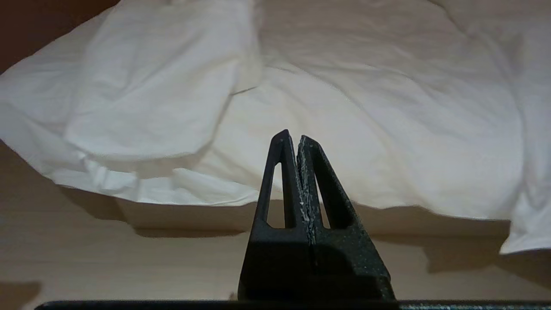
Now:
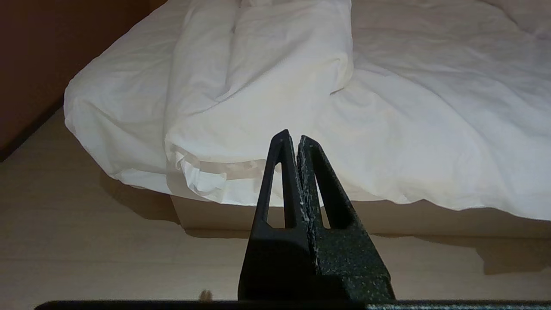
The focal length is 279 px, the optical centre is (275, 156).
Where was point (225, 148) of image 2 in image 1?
[123, 146]
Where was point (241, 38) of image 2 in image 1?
[145, 38]
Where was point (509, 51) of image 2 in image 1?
[435, 49]
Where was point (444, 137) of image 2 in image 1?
[351, 134]
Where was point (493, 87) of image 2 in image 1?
[405, 85]
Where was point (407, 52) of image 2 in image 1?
[330, 51]
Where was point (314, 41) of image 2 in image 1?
[208, 41]
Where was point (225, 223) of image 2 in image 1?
[172, 222]
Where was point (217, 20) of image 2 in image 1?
[133, 21]
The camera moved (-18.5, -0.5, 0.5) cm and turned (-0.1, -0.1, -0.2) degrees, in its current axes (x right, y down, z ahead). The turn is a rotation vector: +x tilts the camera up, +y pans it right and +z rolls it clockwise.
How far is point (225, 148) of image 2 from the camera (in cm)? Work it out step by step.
In image 1: (123, 146)
Lens distortion: small
Corrected for the turn = (123, 146) rotated by (0.1, 0.1, 0.2) degrees = (124, 145)
Disparity in x = 124 - 225 = -101 px
Pixels from centre = 124 - 275 = -151 px
Depth = (focal length × move right - pixels from centre × move ahead) / disparity = (279 × (-18.5) - (-151) × 0.5) / (-101) = (-5161.5 - (-75.5)) / (-101) = -5086 / (-101) = 50.4 cm
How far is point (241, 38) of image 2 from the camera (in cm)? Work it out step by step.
In image 1: (145, 38)
Lens distortion: small
Corrected for the turn = (145, 38) rotated by (0.1, 0.1, 0.2) degrees = (146, 37)
Disparity in x = 146 - 241 = -95 px
Pixels from centre = 146 - 275 = -129 px
Depth = (focal length × move right - pixels from centre × move ahead) / disparity = (279 × (-18.5) - (-129) × 0.5) / (-95) = (-5161.5 - (-64.5)) / (-95) = -5097 / (-95) = 53.7 cm
